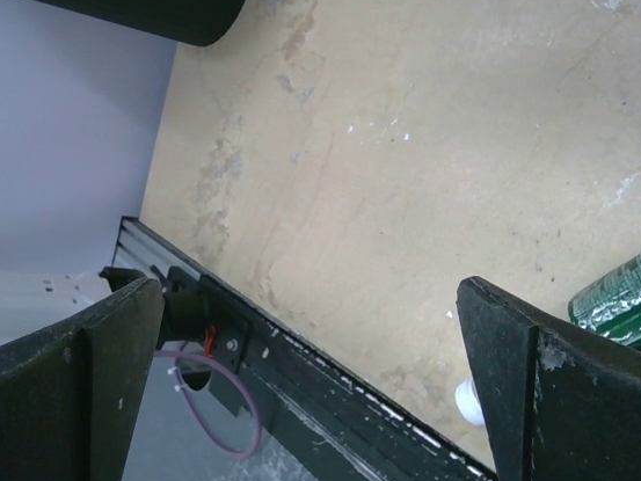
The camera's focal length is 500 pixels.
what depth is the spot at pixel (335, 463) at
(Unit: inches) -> 19.3 inches
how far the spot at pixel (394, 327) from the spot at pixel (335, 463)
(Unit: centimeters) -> 15.0 centimeters
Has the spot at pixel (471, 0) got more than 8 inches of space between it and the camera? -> yes
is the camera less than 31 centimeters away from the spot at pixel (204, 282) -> no
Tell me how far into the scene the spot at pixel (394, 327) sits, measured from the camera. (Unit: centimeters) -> 46.0 centimeters
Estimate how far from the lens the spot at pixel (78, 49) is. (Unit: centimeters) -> 71.6 centimeters
